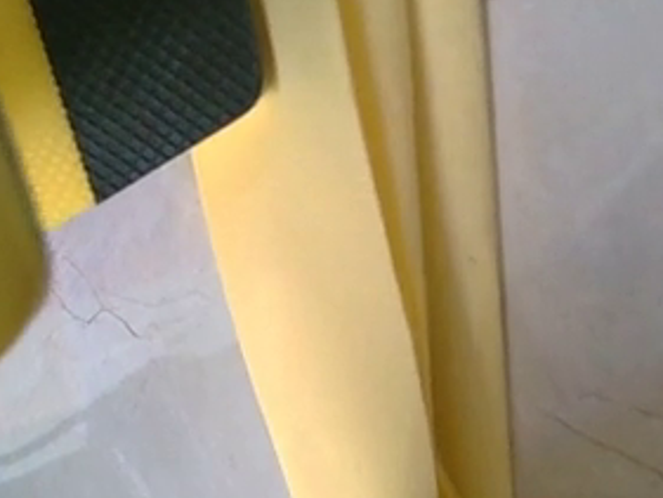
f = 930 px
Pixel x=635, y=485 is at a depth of 6.6 centimetres.
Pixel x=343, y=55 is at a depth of 7.5 centimetres.
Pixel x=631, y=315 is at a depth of 6.2 centimetres.
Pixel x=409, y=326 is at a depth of 7.8 centimetres.
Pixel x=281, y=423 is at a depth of 10.4 centimetres.
